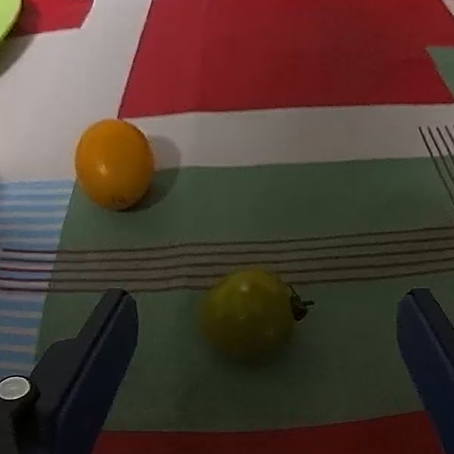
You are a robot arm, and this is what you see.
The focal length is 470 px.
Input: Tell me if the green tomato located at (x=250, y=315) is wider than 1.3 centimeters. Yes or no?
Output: Yes.
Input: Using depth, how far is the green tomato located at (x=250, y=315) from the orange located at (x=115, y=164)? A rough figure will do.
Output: I get 8 centimeters.
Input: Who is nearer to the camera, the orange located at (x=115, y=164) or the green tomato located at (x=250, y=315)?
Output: The green tomato sits closer.
